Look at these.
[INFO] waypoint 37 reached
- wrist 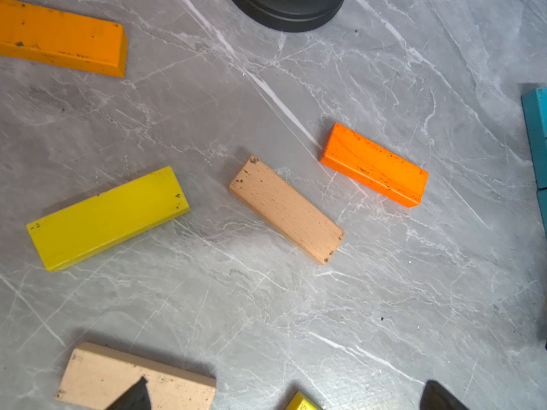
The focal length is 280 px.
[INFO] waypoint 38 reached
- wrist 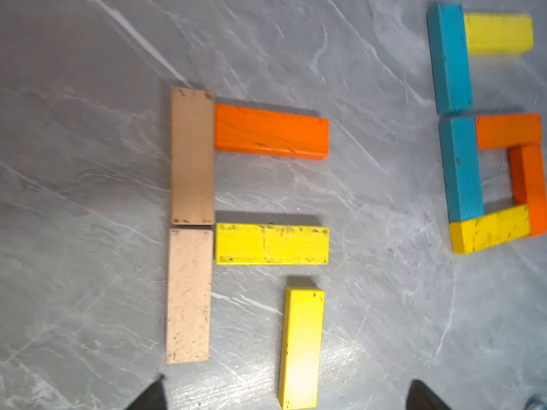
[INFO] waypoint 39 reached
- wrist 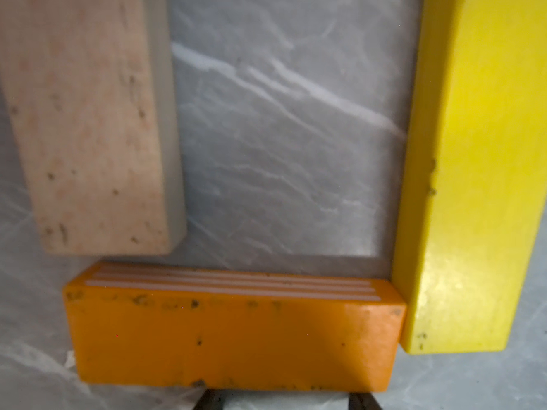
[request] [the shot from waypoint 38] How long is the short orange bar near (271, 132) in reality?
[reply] Looks like 87 millimeters.
